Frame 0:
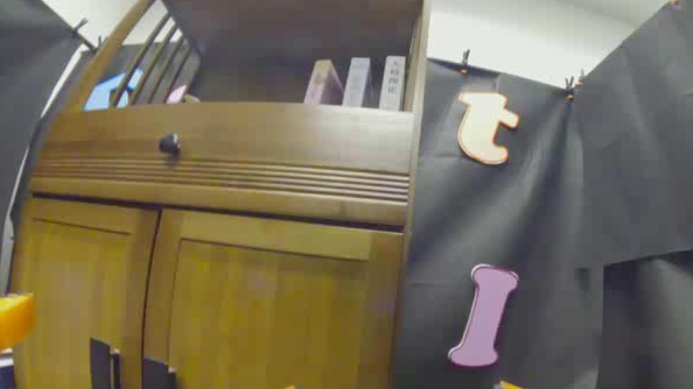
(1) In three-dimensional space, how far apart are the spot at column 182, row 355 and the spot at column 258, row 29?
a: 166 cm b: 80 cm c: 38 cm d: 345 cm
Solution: b
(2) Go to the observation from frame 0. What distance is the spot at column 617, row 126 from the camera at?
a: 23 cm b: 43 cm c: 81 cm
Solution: c
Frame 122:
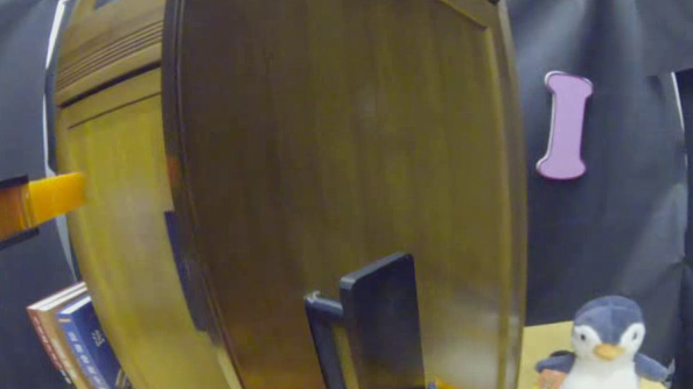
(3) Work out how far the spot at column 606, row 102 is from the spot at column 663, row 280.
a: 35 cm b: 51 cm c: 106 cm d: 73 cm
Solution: a
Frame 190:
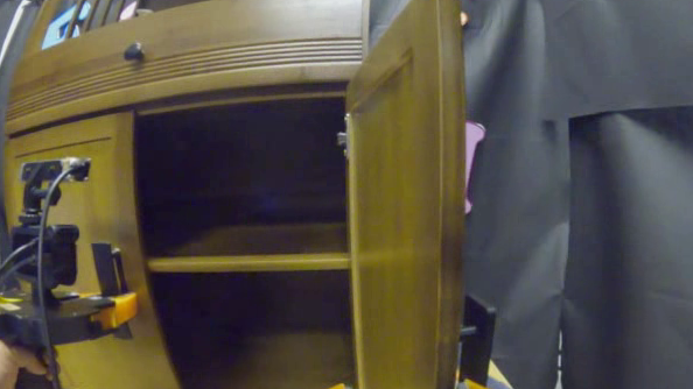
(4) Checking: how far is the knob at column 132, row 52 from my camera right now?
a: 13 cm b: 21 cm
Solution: b
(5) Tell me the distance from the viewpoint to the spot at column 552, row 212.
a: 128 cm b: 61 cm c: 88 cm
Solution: b
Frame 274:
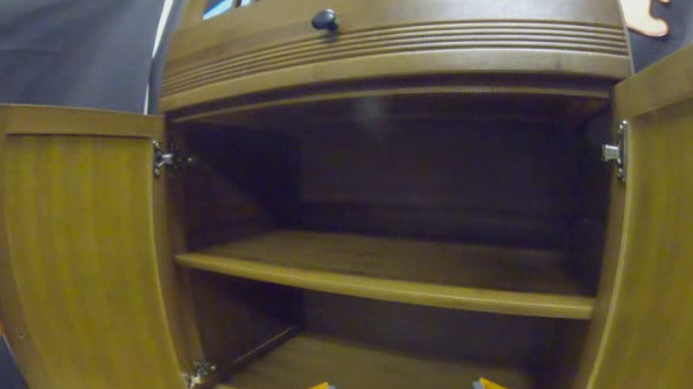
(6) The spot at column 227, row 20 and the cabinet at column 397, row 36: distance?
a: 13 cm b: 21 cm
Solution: b
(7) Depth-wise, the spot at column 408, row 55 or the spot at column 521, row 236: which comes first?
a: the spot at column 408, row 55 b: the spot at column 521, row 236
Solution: a
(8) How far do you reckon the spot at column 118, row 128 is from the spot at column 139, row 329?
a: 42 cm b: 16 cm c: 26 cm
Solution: c
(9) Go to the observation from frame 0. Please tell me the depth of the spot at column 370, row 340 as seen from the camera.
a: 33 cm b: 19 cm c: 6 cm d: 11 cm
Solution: a
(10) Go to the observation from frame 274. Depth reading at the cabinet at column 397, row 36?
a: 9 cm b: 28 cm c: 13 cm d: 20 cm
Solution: b
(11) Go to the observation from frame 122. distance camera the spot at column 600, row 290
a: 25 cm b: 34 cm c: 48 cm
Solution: c
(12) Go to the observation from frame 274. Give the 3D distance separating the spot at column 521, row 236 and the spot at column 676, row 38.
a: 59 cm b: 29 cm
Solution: a
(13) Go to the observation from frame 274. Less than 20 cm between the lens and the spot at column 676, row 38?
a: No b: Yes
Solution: a
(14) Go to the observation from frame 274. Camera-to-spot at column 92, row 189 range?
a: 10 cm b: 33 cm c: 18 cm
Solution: b
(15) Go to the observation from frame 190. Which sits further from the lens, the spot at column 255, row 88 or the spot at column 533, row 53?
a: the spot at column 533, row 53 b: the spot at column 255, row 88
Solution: a
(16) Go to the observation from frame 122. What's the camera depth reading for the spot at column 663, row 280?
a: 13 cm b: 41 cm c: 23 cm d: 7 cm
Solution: b
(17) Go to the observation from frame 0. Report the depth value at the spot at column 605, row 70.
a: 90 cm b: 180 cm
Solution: a
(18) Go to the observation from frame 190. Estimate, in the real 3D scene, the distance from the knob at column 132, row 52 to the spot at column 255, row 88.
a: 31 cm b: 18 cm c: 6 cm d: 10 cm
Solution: d
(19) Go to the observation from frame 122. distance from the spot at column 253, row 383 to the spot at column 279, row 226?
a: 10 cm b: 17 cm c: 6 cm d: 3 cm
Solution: c
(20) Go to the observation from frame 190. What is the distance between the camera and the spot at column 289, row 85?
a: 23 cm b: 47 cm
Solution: a
